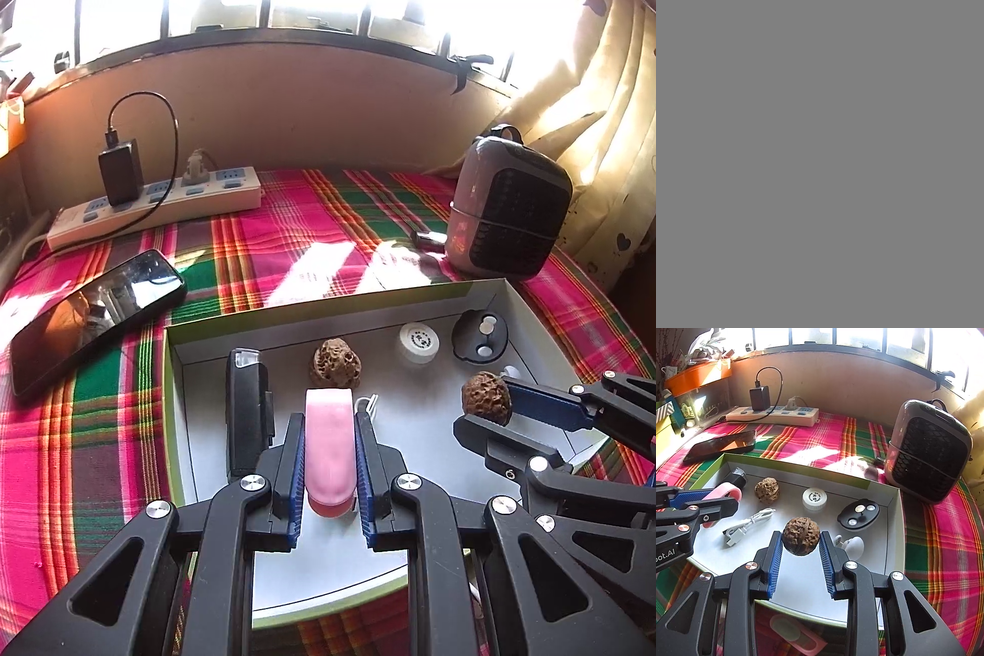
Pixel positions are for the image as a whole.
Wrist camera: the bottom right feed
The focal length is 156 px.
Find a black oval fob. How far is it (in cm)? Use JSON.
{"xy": [858, 515], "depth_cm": 15.0}
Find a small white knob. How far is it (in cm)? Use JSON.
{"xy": [854, 546], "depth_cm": 12.5}
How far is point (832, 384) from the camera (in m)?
0.358
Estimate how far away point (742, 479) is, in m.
0.187
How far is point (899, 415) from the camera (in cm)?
15.1
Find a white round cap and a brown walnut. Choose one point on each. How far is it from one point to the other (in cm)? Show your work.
White round cap: at (814, 498), depth ≈ 16.6 cm
Brown walnut: at (801, 535), depth ≈ 10.6 cm
Difference in the image plane ≈ 3.0 cm
Depth difference = 16.6 − 10.6 = 6.0 cm
Total distance = √(difference in the image plane² + depth difference²) = √(3.0² + 6.0²) = 6.7 cm
